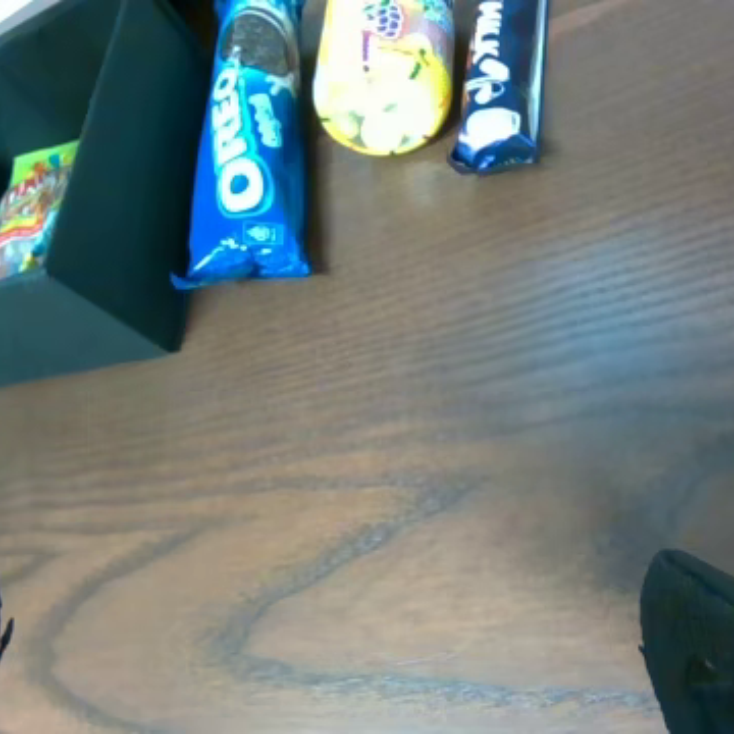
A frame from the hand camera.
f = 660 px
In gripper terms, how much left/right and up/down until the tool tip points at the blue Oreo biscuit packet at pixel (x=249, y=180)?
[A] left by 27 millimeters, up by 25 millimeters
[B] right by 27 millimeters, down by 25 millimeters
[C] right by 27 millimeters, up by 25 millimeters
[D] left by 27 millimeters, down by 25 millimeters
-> [A] left by 27 millimeters, up by 25 millimeters
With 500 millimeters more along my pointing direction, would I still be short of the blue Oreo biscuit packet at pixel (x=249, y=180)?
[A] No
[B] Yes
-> [A] No
